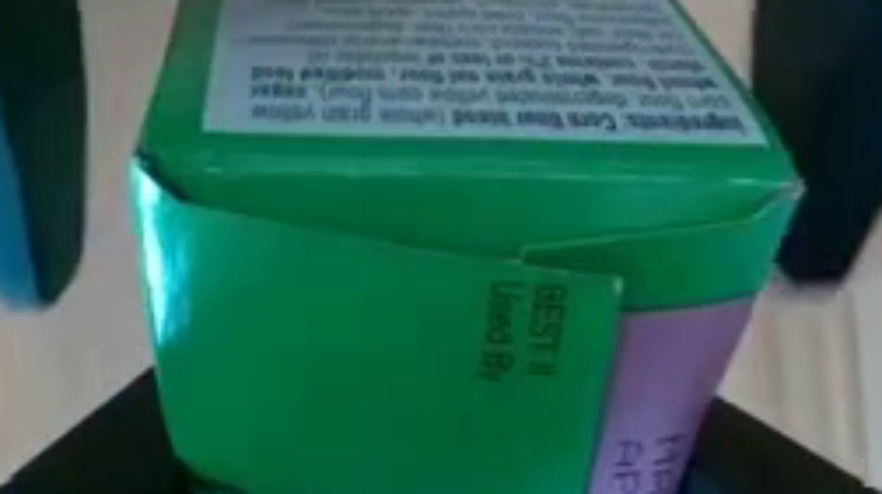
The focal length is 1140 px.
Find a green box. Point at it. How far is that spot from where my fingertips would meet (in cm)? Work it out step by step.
Where the fingertips would meet: pixel (417, 400), depth ≈ 11.0 cm
Green box: pixel (463, 173), depth ≈ 6.6 cm
Forward = object depth - fingertip depth = 6.6 - 11.0 = -4.4 cm
Right of the fingertips ≈ -0.1 cm
Down from the fingertips ≈ -2.1 cm
Total distance = √(forward² + right² + down²) = √((-4.4)² + (-0.1)² + (-2.1)²) = 4.9 cm
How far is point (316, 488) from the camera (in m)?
0.076
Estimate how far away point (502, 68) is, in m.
0.077
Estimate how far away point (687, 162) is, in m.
0.067
